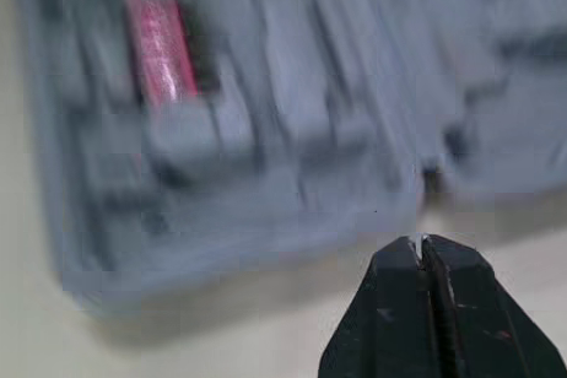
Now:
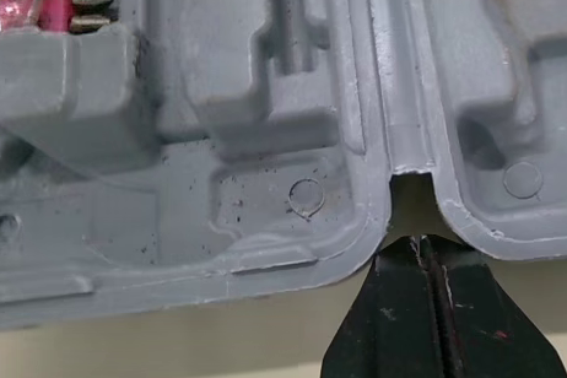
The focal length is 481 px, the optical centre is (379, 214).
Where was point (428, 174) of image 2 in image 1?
moved
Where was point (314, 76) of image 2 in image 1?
moved
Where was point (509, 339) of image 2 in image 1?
on the gripper
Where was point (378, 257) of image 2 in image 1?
on the gripper
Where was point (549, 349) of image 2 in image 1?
on the gripper
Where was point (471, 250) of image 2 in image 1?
on the gripper
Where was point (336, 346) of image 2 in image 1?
on the gripper
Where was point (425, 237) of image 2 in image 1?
on the gripper
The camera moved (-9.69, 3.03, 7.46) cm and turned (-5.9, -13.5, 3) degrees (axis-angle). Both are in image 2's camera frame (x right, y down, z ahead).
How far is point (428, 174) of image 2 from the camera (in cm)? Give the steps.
Match in image 1: it moved, so can't triangulate
Depth by eye ≈ 9.3 cm
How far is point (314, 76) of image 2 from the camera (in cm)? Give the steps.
Match in image 1: it moved, so can't triangulate
Depth by eye ≈ 10.3 cm
